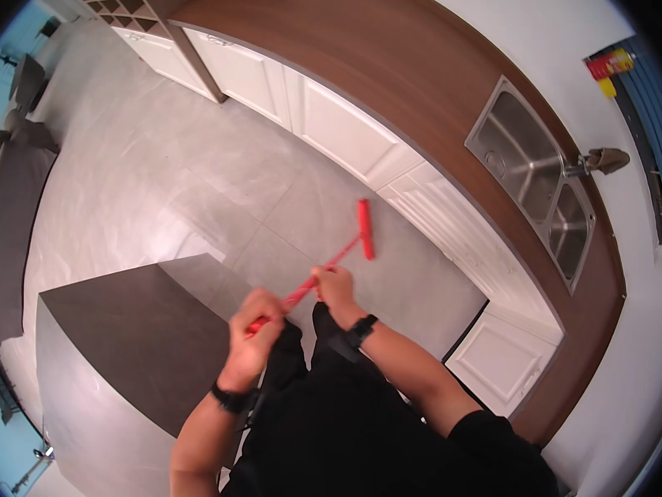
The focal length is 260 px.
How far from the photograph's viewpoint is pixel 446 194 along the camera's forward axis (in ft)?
2.479

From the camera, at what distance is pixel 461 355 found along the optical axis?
1.326 m

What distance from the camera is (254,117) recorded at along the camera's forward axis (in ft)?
4.211

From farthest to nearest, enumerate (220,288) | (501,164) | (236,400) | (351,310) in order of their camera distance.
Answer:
1. (220,288)
2. (501,164)
3. (351,310)
4. (236,400)

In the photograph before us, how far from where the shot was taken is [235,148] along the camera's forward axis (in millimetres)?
1315

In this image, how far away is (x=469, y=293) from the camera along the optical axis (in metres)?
1.473

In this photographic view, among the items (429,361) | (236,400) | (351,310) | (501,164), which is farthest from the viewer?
(501,164)

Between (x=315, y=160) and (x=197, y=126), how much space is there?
2.545 feet

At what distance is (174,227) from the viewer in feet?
4.271

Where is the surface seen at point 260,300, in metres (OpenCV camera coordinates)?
(-0.098, 0.073, 0.340)

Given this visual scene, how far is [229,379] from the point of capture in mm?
304

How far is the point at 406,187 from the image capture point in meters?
0.964

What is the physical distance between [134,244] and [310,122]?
127.0 cm

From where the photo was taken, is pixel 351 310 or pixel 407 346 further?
pixel 351 310

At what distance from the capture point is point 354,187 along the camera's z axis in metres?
1.343

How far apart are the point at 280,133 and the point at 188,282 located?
0.992 meters

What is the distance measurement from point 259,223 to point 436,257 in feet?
3.365

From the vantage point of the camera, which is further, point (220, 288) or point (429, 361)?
point (220, 288)

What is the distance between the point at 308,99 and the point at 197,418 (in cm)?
93.1

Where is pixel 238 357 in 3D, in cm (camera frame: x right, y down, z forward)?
(-12.4, 14.5, 30.4)

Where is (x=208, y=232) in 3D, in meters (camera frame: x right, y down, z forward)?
(-0.704, -0.100, 1.346)

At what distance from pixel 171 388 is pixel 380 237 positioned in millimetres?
1211

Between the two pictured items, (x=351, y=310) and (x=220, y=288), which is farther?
(x=220, y=288)
